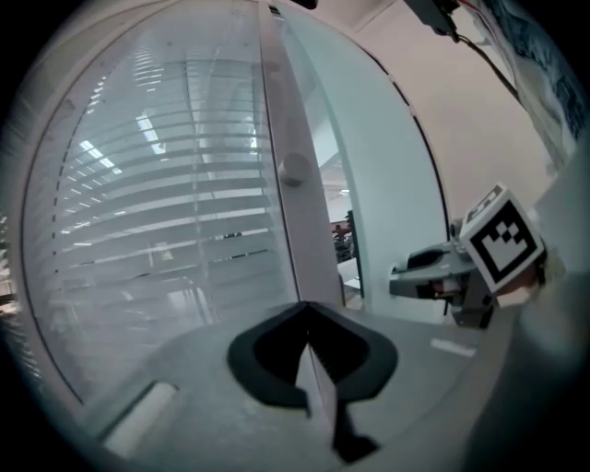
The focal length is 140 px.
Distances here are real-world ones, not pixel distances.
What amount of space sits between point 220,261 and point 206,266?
0.047ft

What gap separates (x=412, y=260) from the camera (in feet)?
0.58

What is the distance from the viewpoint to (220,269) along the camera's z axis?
121 mm

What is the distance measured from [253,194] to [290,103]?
124mm

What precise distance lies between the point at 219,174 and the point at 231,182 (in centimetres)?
1.7

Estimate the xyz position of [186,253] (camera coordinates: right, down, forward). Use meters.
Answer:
(-0.115, 0.021, 0.117)

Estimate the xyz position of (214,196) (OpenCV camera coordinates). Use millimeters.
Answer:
(-85, -36, 122)

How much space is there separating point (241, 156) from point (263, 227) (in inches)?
3.19

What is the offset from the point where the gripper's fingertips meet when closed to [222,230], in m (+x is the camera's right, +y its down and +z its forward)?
(-0.083, -0.055, 0.013)

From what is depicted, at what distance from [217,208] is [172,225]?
0.05 metres

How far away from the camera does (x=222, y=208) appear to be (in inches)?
4.88

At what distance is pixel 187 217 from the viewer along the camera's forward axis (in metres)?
0.12

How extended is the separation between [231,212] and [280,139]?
91 millimetres

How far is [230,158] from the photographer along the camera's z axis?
12.8 centimetres

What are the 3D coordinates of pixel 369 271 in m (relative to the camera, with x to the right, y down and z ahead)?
(0.119, 0.067, 0.220)

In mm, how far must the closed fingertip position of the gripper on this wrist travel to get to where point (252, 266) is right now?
57

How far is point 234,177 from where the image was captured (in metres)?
0.13

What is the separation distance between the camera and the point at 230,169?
127 millimetres

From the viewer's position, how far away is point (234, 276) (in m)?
0.12

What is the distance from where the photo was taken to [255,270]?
0.399 ft
